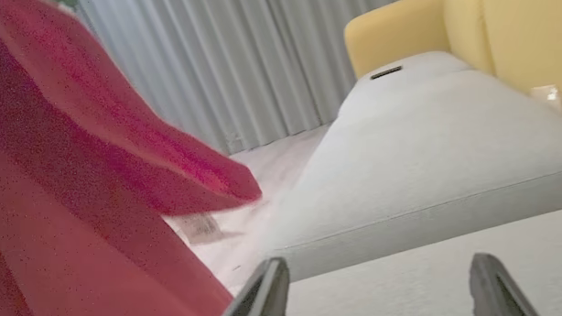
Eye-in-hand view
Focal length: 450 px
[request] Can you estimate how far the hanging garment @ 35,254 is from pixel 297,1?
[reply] About 3.78 m.
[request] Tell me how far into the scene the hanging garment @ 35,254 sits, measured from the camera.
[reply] 0.19 m, roughly.
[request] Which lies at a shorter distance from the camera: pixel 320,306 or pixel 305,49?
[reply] Pixel 320,306 is the nearer one.
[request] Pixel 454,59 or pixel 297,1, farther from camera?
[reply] Pixel 297,1 is further away.
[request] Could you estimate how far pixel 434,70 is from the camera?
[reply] Roughly 1.76 m from the viewpoint.
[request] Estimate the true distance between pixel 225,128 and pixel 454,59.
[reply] I'd say 2.56 m.
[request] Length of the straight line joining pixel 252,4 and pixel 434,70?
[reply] About 2.39 m apart.
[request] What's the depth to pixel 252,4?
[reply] I'd say 3.85 m.
